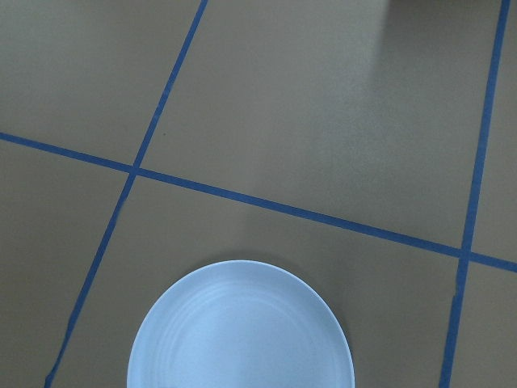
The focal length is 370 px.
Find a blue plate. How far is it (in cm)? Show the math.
Location: (239, 323)
Endpoints: (142, 324), (338, 324)
Span in pixels = 338 − 142 = 196 px
Actual span ≈ 20.8 cm
Depth = focal length × actual span ÷ span in pixels = 370 × 20.8 ÷ 196 = 39.3 cm
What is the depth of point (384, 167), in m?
0.444
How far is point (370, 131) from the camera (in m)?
0.459
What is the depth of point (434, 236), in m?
0.416
